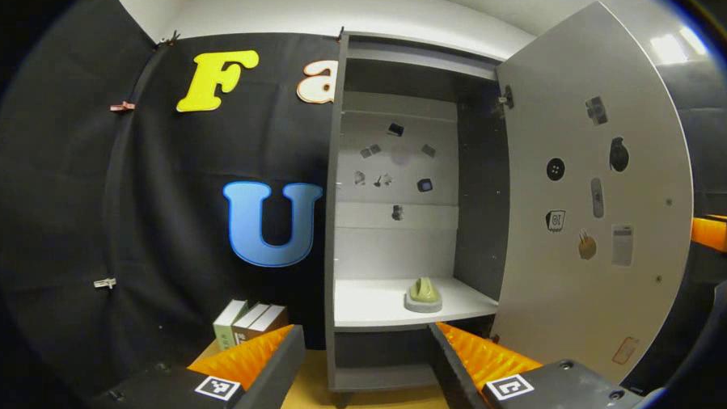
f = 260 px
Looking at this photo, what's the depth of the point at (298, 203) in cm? The point at (298, 203) has a depth from the camera of 84.6 centimetres.
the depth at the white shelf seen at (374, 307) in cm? The white shelf seen at (374, 307) lies at roughly 50.2 centimetres from the camera.
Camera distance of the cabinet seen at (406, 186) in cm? The distance from the camera to the cabinet seen at (406, 186) is 75.3 centimetres.
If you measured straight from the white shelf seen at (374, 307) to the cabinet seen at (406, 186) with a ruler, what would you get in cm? The actual distance between the white shelf seen at (374, 307) and the cabinet seen at (406, 186) is close to 40.9 centimetres.
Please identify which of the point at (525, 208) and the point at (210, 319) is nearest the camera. Of the two, the point at (525, 208) and the point at (210, 319), the one nearest the camera is the point at (525, 208).
